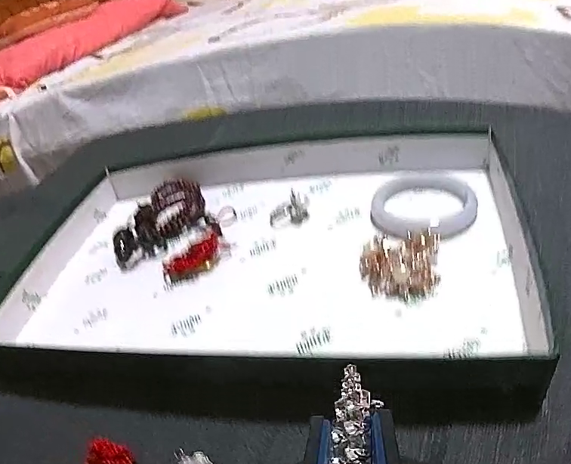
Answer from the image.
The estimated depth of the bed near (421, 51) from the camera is 50.4 cm.
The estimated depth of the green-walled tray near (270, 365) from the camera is 17.8 cm.
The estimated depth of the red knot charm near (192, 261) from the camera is 28.5 cm.
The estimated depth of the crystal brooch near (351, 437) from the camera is 11.5 cm.
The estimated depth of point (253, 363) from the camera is 17.9 cm.
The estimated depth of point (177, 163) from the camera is 38.2 cm.
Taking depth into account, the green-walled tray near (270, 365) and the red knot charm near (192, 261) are 12.4 cm apart.
